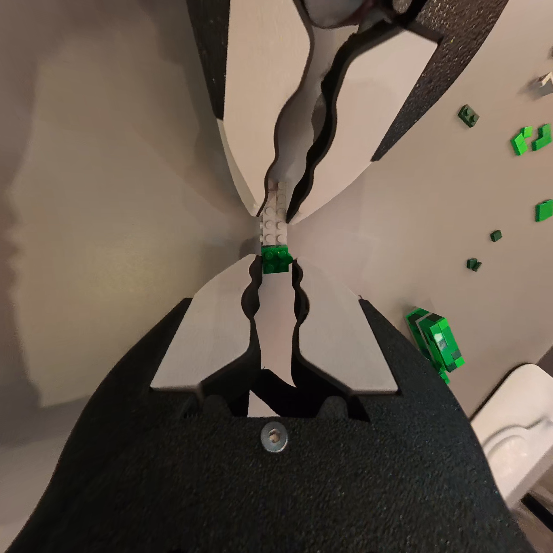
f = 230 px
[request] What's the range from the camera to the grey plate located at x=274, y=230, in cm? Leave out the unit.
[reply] 14.6
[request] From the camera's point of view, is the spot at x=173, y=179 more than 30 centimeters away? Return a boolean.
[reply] False
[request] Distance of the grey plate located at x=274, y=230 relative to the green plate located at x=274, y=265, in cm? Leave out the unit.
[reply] 2.2
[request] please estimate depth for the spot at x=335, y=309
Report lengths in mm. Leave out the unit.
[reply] 89
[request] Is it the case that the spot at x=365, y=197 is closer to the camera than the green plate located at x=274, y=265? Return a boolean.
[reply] False
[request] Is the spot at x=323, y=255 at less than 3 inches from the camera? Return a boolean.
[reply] False
